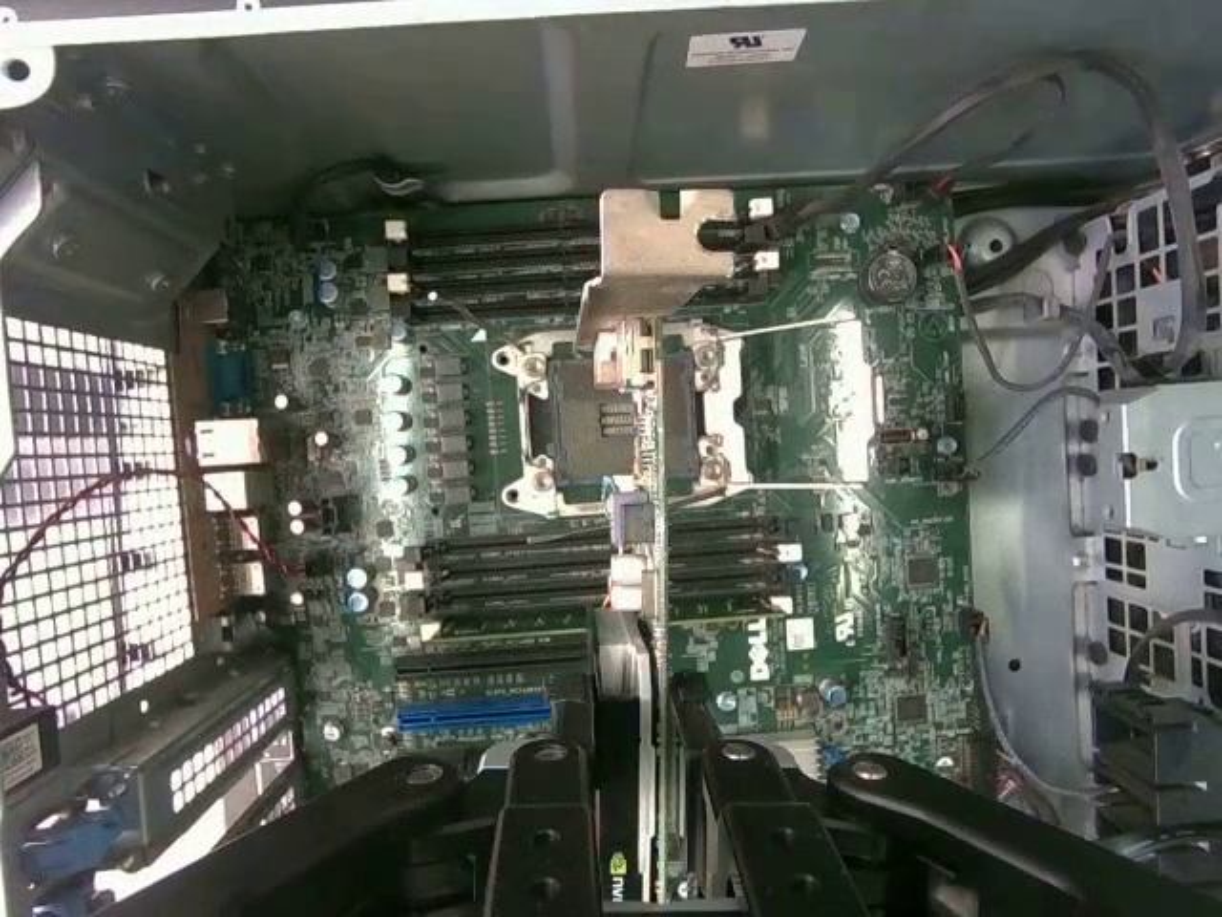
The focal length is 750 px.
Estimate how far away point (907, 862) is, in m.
0.094
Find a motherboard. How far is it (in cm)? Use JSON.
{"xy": [747, 644], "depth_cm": 31.5}
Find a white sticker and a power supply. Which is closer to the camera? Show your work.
White sticker: pixel (743, 44), depth ≈ 19.9 cm
Power supply: pixel (382, 106), depth ≈ 22.5 cm
Depths: 19.9 < 22.5
Closer to the camera: white sticker
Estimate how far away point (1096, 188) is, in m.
0.323
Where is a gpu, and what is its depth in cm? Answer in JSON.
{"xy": [655, 260], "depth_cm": 11.8}
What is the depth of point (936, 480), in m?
0.315
